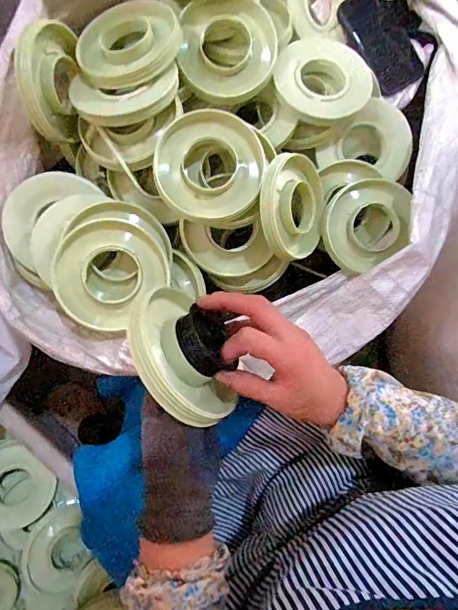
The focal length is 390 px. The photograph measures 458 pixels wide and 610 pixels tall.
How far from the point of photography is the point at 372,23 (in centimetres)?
62.0

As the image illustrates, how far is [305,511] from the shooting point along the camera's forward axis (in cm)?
41.2

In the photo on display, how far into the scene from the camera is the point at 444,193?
19.65 inches

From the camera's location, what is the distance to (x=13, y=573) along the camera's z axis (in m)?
0.65

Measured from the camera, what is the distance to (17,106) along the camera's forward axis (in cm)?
46.2

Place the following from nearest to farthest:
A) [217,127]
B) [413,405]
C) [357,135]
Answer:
[413,405]
[217,127]
[357,135]

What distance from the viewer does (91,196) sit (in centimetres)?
49.4

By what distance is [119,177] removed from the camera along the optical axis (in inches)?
20.31

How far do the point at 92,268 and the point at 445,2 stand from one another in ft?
2.01

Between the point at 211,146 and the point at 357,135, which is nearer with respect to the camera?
the point at 211,146

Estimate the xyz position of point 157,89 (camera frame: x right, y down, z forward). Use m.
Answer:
(-0.088, -0.264, 0.478)

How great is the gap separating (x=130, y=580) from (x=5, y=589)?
51.8cm

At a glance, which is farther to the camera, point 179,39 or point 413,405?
point 179,39

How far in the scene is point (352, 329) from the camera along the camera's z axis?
1.583 ft

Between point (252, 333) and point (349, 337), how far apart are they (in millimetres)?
213

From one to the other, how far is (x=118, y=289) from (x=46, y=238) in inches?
4.08

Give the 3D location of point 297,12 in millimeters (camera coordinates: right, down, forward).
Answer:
(100, -426, 568)

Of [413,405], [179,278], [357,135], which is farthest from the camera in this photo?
[357,135]

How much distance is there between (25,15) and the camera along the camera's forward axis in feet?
1.44

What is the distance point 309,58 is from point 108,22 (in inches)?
10.36

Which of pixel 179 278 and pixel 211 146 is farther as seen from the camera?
pixel 179 278

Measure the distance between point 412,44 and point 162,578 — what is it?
77.5cm

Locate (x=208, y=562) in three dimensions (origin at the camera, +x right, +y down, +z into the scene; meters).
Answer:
(-0.017, 0.210, 0.318)
